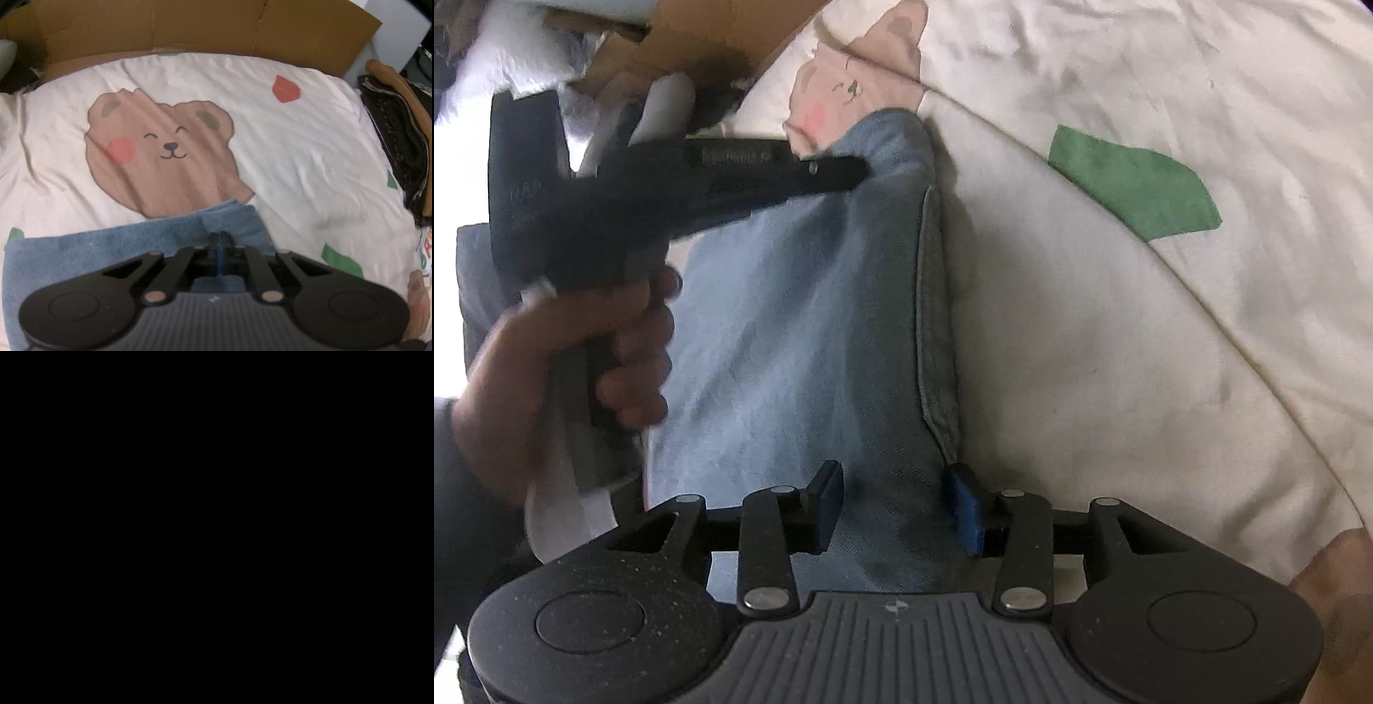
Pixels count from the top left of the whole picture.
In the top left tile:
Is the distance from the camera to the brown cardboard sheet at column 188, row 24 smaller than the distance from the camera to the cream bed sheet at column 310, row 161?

No

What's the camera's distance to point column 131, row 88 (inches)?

9.8 in from the camera.

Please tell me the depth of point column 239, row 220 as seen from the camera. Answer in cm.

I'd say 16.4 cm.

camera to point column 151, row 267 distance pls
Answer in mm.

I'd estimate 78 mm.

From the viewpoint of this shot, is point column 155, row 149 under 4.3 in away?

No

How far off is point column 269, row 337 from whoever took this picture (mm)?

Depth: 40 mm.

